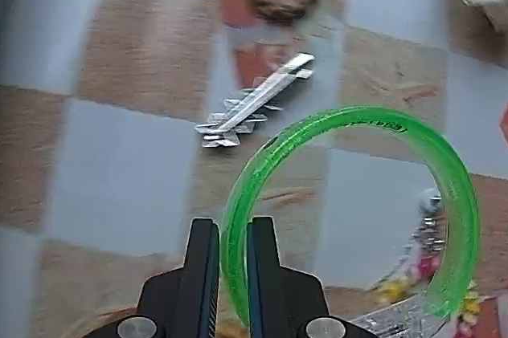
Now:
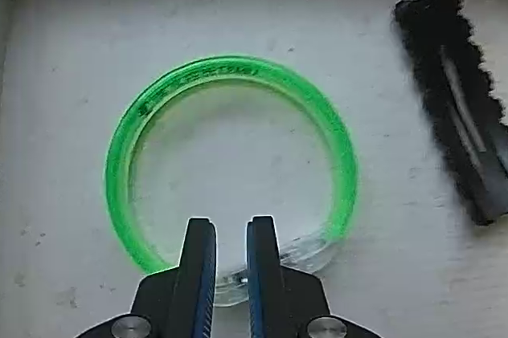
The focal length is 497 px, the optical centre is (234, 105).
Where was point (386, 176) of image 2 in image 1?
out of view
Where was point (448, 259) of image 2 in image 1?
out of view
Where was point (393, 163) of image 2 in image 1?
out of view
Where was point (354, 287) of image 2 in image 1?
out of view
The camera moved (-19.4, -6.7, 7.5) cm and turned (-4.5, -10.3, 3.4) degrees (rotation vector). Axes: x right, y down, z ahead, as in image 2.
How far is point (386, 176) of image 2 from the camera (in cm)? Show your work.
In image 1: out of view, so can't triangulate
Estimated depth ≈ 15.9 cm
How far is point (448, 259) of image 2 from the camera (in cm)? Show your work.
In image 1: out of view, so can't triangulate
Estimated depth ≈ 15.4 cm
